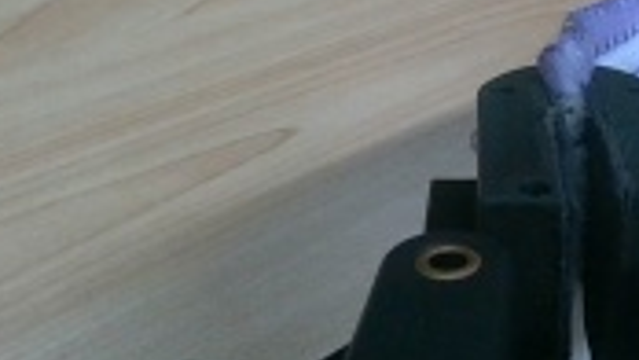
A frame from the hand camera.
Taking depth into account, point 16,185 and point 192,314 are 5 centimeters apart.
Taking depth into account, point 64,167 and point 277,137 are 5 centimeters apart.
Taking depth into account, point 203,16 and point 67,214 are 7 centimeters apart.
For point 192,314 versus point 20,49, closer to the camera is point 192,314.
